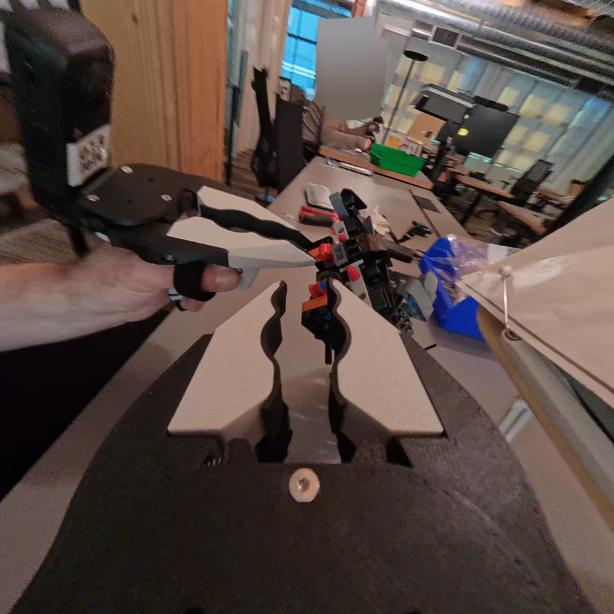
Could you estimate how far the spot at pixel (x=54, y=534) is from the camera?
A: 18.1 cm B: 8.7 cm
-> A
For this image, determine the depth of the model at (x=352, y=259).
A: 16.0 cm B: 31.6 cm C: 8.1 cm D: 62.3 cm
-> A
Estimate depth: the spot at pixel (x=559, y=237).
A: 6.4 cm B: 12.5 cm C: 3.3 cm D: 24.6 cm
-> D
